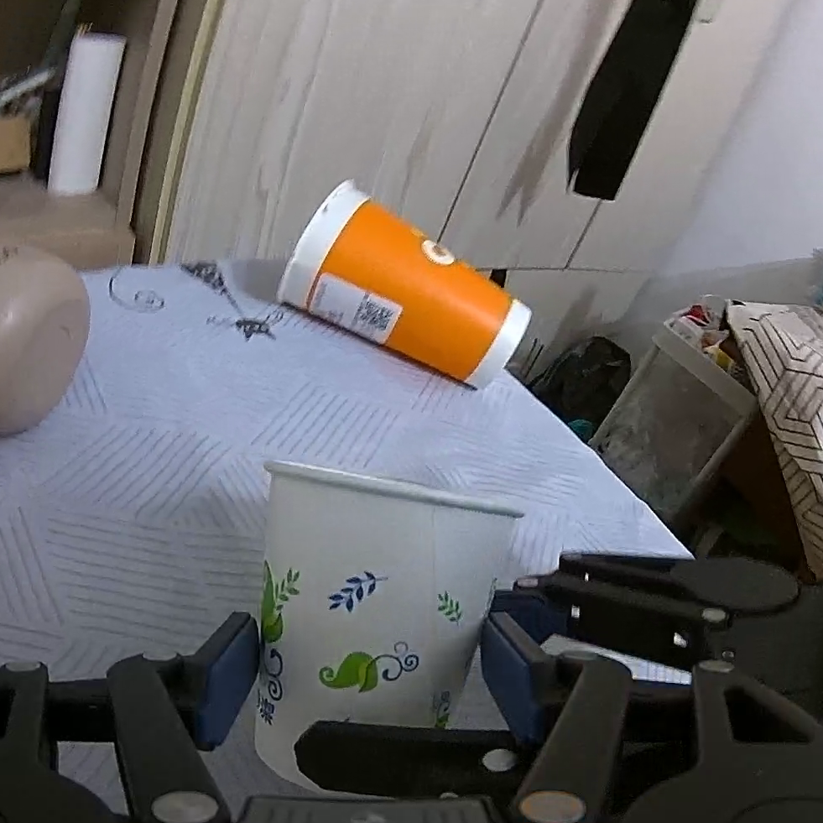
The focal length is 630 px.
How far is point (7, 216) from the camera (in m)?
0.523
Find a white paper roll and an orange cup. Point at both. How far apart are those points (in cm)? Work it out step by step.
White paper roll: at (93, 59), depth ≈ 48.8 cm
Orange cup: at (363, 271), depth ≈ 33.5 cm
Gap in the image plane ≈ 41.8 cm
Depth gap = 48.8 − 33.5 = 15.3 cm
Total distance = √(gap in the image plane² + depth gap²) = √(41.8² + 15.3²) = 44.5 cm
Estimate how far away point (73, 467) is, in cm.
23.6
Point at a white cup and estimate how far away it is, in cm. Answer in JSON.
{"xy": [377, 570], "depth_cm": 13.0}
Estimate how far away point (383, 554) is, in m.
0.130
